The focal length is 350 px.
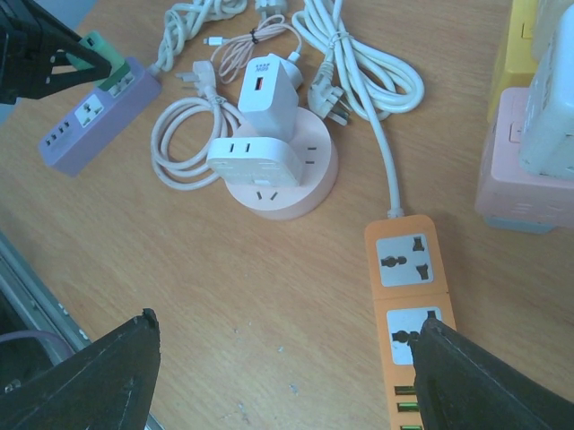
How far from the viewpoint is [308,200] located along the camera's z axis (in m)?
0.288

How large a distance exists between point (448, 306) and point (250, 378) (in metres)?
0.161

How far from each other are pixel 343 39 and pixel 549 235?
23.0 centimetres

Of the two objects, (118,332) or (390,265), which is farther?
(390,265)

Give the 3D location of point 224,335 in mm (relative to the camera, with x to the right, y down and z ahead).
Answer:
(-51, 105, 299)

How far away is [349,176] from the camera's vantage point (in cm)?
30.6

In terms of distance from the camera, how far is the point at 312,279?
0.289 meters

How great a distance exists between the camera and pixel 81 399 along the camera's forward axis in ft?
0.210

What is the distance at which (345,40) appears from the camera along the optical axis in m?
0.317

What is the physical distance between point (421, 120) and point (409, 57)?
6.8 centimetres

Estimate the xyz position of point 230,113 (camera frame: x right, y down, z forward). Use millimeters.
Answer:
(-55, -102, 363)

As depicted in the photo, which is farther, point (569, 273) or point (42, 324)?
point (42, 324)

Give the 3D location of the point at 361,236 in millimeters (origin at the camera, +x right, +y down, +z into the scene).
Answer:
(63, 20, 286)

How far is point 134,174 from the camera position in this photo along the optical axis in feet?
1.284

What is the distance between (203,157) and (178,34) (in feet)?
0.544

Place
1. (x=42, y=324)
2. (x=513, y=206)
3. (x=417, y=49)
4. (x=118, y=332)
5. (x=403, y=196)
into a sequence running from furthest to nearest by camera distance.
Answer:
(x=42, y=324)
(x=417, y=49)
(x=403, y=196)
(x=513, y=206)
(x=118, y=332)

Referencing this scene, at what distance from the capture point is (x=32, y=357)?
35.4cm

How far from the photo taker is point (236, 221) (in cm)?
32.9

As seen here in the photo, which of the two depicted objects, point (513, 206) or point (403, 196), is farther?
point (403, 196)

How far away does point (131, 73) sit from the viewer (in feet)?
1.295

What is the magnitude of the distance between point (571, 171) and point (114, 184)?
0.402 metres

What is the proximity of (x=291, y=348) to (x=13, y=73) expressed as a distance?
312mm

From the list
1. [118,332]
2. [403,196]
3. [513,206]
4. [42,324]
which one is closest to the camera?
[118,332]
